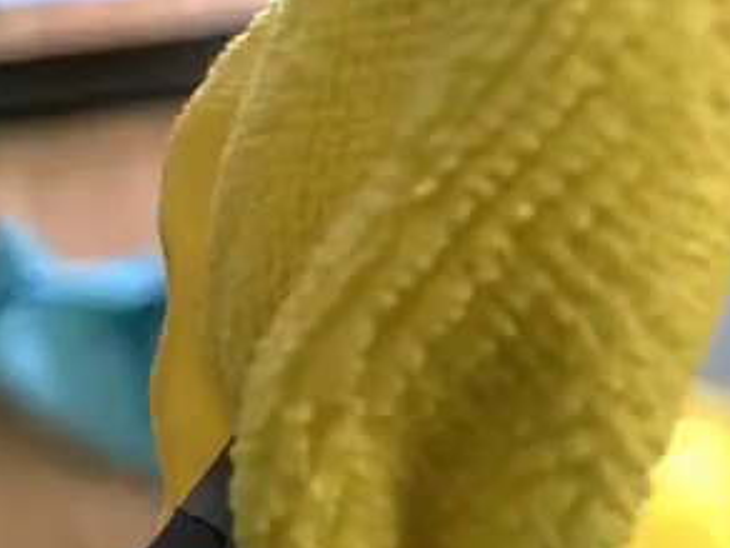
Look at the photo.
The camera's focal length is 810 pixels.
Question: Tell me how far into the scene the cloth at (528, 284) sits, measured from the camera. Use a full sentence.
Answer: The cloth at (528, 284) lies at roughly 6.9cm from the camera.

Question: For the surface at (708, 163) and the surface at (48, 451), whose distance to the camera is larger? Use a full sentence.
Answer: Comparing the surface at (48, 451) and the surface at (708, 163), the more distant object is the surface at (48, 451).

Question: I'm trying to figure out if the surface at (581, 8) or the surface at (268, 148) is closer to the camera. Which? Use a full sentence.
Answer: Of the surface at (581, 8) and the surface at (268, 148), nearest the camera position is the surface at (581, 8).

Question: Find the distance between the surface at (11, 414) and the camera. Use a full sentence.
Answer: Looking through the camera, the surface at (11, 414) is about 38.9cm away.

